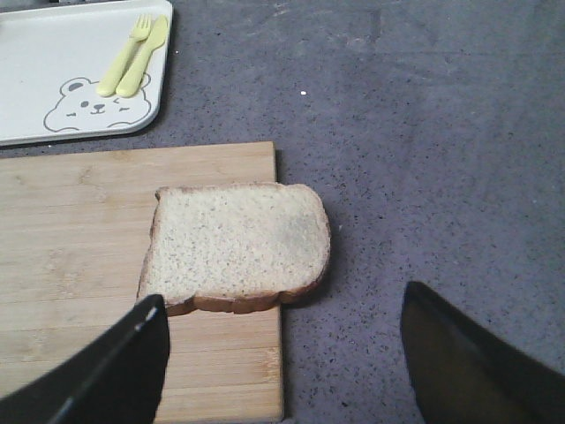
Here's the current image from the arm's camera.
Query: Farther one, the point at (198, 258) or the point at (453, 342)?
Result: The point at (198, 258).
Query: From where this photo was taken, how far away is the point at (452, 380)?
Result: 3.4 inches.
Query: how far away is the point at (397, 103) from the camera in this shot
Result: 18.1 inches.
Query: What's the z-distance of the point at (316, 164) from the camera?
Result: 16.3 inches.
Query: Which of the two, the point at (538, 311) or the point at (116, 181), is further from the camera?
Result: The point at (116, 181).
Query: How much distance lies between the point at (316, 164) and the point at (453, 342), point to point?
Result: 13.2 inches.
